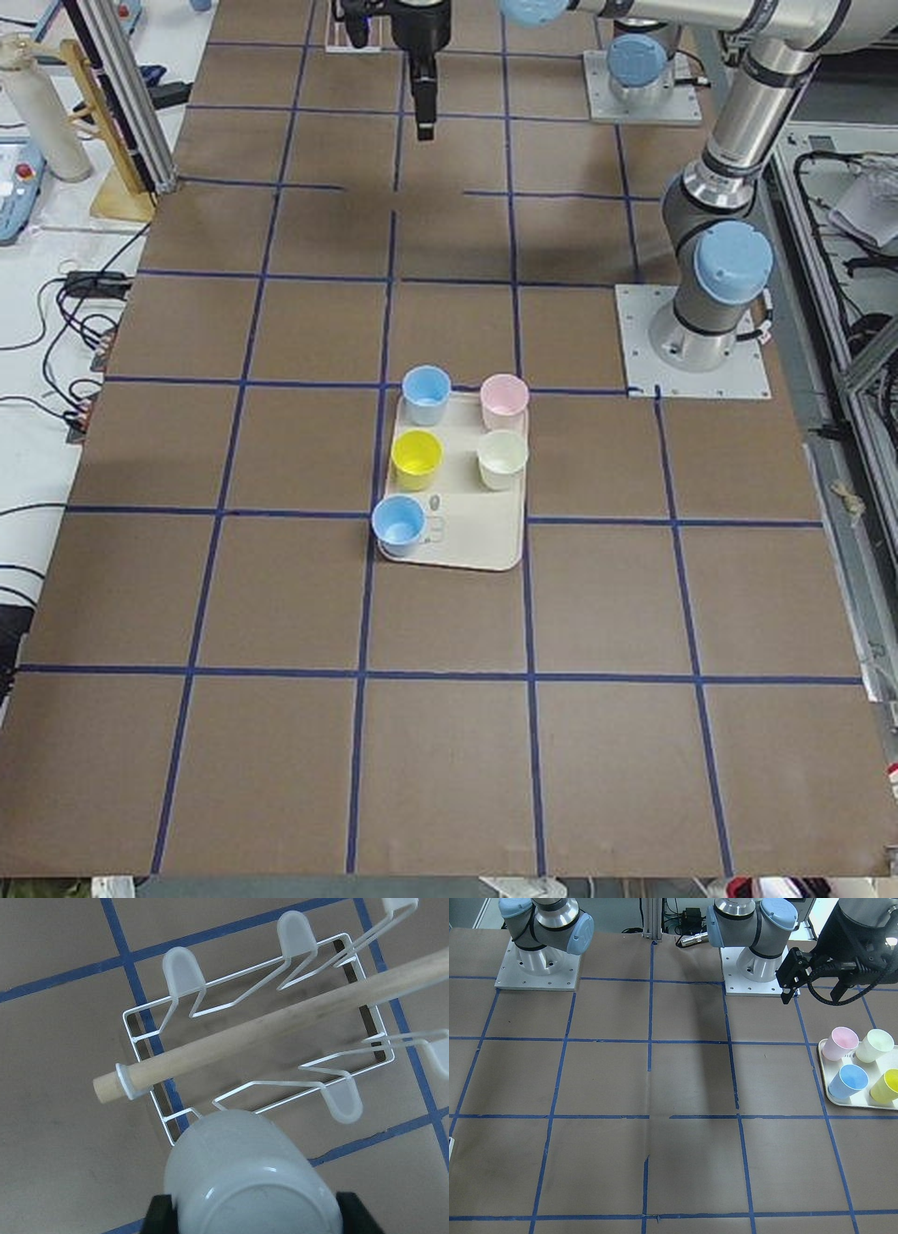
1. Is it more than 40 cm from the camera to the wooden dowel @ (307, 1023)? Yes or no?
no
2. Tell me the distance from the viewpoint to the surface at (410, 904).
22.9 cm
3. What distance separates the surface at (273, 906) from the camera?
38.5 cm
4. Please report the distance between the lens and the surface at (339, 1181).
38.1 cm
